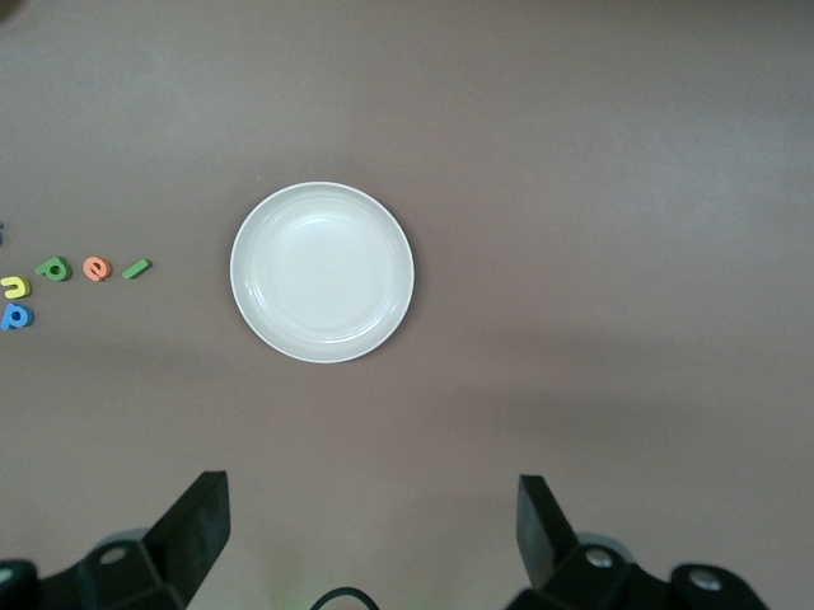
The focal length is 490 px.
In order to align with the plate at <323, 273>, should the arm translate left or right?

With respect to the fingers, the plate is located on the left.

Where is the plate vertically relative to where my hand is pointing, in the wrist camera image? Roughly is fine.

In end-effector coordinates, the vertical delta from the gripper's pointing axis to the plate is 5 cm up.

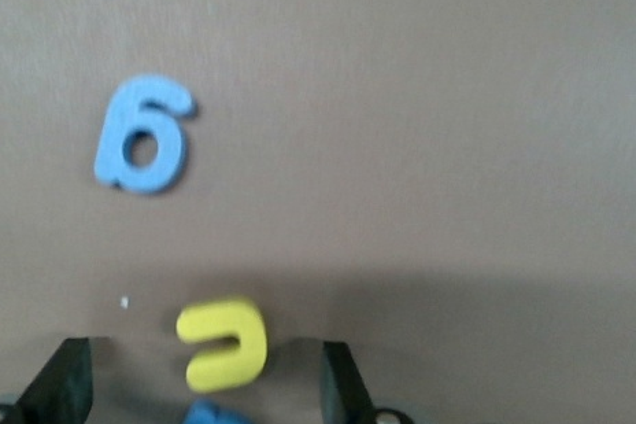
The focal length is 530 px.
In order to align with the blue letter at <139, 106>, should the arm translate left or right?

With respect to the fingers, the blue letter at <139, 106> is located on the left.

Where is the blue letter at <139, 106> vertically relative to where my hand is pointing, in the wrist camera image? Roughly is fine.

In end-effector coordinates, the vertical delta from the gripper's pointing axis to the blue letter at <139, 106> is 8 cm up.

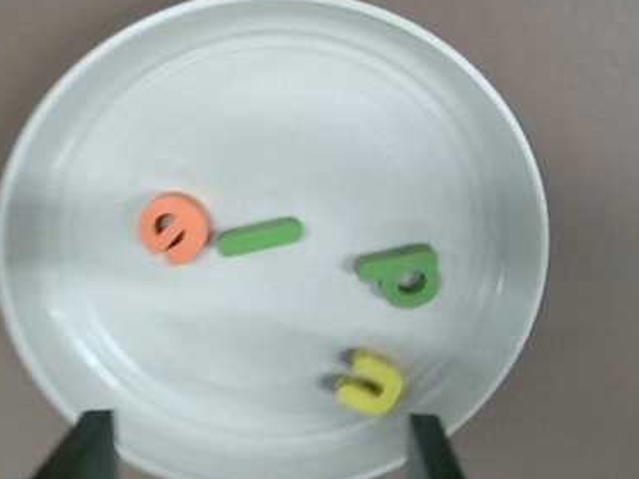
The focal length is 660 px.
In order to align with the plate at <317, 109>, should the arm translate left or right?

With respect to the fingers, the plate is located on the right.

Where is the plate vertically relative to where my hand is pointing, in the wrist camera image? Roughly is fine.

In end-effector coordinates, the vertical delta from the gripper's pointing axis to the plate is 8 cm up.

